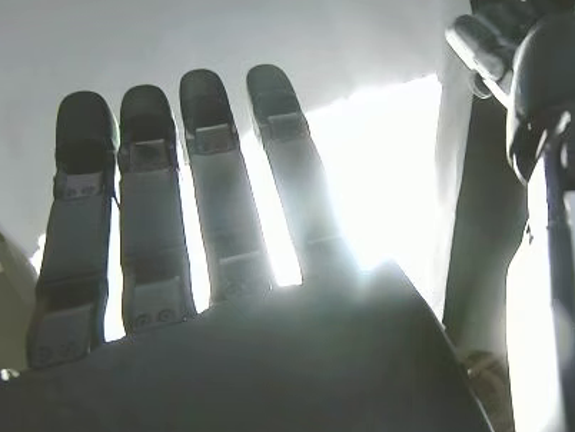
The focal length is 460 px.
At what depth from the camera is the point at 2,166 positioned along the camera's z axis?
48.9 cm

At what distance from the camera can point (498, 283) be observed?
3.270ft

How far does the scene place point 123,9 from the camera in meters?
0.505

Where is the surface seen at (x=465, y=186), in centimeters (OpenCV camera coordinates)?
(35.6, -5.9, 88.3)

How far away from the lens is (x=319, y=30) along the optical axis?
61.2cm

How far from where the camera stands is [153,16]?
52.0 centimetres

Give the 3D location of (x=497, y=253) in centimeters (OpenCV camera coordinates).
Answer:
(46.0, 8.3, 95.6)

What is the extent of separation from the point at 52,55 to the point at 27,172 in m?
0.122

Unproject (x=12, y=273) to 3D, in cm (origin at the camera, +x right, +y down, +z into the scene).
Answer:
(-29.5, 6.3, 51.8)

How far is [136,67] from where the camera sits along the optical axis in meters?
0.525

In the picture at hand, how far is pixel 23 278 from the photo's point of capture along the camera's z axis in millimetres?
522

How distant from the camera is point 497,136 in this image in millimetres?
820

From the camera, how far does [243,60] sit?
575 mm

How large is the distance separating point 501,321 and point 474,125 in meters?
0.518
